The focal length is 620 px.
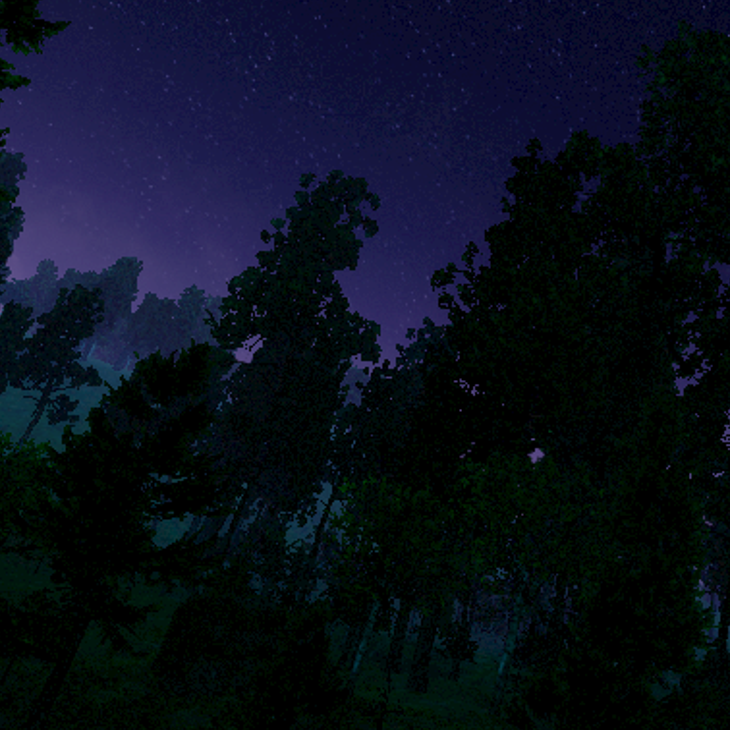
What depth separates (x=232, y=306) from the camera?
239 feet

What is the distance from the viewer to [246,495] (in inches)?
2597

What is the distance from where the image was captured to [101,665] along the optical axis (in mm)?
36142

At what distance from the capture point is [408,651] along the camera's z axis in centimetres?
6925

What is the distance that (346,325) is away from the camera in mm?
78286

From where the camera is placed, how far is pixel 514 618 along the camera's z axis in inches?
1506

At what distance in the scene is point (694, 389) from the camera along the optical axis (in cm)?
4098

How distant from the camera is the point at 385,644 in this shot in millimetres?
70141

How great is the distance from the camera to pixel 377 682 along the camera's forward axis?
41.7 meters

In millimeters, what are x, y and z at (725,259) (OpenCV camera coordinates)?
(25479, -7388, 40167)
